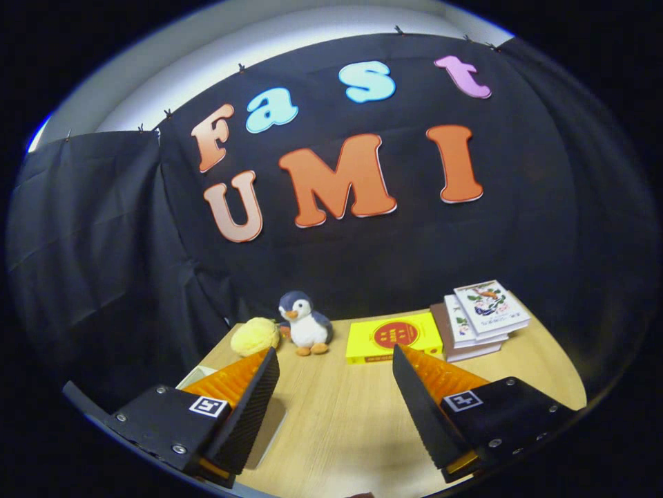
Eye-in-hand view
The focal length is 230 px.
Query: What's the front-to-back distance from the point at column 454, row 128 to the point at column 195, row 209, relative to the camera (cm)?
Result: 41.3 cm
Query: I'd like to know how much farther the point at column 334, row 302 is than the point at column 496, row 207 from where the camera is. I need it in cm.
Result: 27.2 cm
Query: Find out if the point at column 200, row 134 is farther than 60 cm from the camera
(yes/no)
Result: yes
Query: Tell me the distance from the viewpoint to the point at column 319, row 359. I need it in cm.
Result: 56.3 cm
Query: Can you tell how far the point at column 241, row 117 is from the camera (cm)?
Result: 75.9 cm
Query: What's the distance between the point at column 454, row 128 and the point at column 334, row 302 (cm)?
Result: 84.7 cm
